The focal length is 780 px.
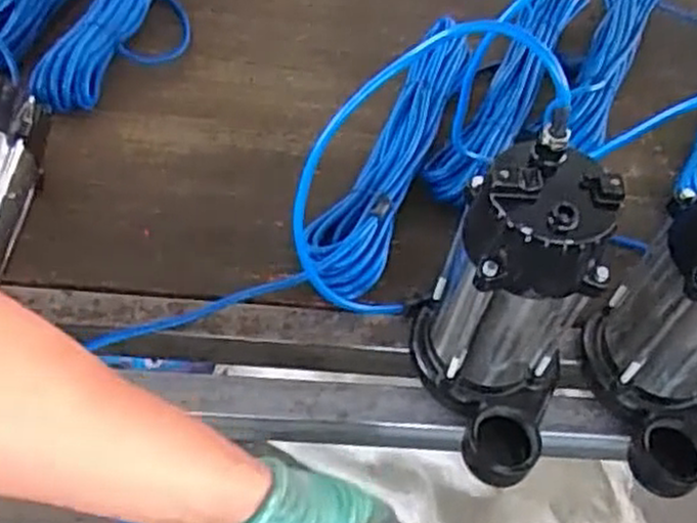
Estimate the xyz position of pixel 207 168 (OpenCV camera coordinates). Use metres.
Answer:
(-0.146, -0.097, 0.796)

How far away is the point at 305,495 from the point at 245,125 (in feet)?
1.52

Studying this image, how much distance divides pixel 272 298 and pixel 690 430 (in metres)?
0.36

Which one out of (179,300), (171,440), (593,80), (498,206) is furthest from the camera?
(593,80)

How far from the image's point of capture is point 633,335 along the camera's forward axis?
2.091ft

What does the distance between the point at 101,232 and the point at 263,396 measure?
0.23 m

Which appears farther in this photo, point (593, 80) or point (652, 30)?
point (652, 30)

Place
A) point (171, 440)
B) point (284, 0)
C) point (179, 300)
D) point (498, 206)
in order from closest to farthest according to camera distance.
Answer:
1. point (171, 440)
2. point (498, 206)
3. point (179, 300)
4. point (284, 0)

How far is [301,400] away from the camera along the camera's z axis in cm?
64.8

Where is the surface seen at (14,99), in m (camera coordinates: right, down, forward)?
(-0.298, -0.144, 0.680)

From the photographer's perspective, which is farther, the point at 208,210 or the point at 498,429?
the point at 208,210

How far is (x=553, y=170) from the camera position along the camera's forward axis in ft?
1.70

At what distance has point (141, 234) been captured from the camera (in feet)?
2.42

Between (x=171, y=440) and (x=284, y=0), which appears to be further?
(x=284, y=0)

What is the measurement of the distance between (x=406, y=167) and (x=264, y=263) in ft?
0.55

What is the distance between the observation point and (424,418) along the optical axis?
0.65m

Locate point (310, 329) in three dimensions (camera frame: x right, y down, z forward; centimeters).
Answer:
(-3.4, 5.9, 69.6)

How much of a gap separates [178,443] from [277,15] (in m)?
0.63

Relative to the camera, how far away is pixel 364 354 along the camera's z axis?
0.70 meters

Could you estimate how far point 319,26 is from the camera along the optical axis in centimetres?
91.7

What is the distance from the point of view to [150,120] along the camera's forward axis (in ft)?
2.70

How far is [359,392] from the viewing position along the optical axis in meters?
0.66

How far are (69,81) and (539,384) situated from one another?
21.64 inches
